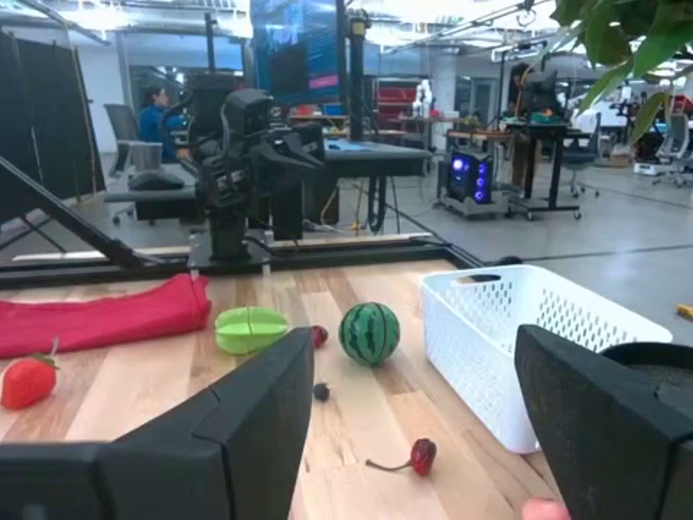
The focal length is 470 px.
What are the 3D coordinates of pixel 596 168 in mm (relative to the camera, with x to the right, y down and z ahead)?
(2958, -1082, 5376)

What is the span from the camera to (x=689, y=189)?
512.0cm

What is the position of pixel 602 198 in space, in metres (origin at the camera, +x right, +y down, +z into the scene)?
(2.884, -0.690, 5.119)

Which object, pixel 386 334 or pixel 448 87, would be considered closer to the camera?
pixel 386 334

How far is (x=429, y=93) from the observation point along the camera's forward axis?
451.3 cm

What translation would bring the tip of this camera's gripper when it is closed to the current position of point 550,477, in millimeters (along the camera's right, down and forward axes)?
(131, 138, 221)

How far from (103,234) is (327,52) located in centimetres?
61.7

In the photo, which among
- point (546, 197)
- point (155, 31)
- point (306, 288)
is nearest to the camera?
point (306, 288)

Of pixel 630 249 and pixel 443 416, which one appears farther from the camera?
pixel 630 249

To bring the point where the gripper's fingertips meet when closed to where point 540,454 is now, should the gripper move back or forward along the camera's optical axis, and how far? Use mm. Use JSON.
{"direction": "forward", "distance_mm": 244}

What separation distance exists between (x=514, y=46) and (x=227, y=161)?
463.5 centimetres

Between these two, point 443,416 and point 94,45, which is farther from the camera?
point 94,45

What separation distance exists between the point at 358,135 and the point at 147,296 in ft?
3.46

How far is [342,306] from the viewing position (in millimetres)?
627

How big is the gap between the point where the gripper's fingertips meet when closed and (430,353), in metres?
0.38

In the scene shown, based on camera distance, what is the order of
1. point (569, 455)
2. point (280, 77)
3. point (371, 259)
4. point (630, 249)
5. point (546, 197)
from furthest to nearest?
point (546, 197)
point (630, 249)
point (280, 77)
point (371, 259)
point (569, 455)

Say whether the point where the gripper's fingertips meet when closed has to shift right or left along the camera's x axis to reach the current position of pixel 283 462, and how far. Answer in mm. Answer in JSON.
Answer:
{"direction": "left", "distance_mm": 27}

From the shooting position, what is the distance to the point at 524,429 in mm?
342

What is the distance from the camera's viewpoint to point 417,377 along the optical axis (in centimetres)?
45.7

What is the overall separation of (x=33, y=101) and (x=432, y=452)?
4.82 metres

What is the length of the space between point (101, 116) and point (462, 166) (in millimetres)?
3534

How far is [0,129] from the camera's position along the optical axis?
12.408 feet

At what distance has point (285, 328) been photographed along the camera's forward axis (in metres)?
0.52

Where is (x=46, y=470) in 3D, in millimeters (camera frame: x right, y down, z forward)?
(-23, 16, 36)

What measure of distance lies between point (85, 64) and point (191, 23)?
103.4cm

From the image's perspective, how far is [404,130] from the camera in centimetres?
470.4

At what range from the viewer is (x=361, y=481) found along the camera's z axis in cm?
33.0
